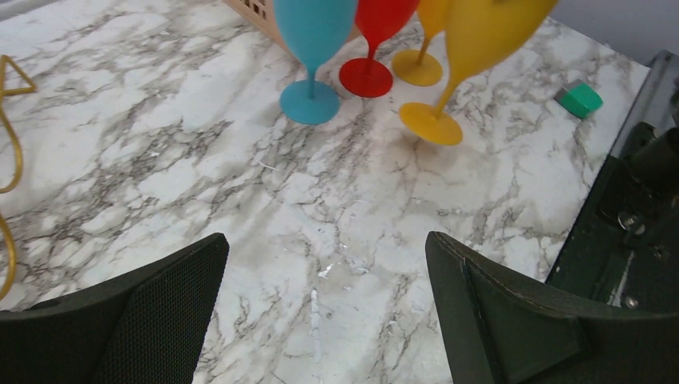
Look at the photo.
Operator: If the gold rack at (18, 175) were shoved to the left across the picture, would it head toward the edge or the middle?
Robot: The edge.
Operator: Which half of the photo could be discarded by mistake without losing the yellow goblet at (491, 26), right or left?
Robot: Left.
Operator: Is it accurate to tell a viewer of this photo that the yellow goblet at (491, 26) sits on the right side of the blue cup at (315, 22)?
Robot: Yes.
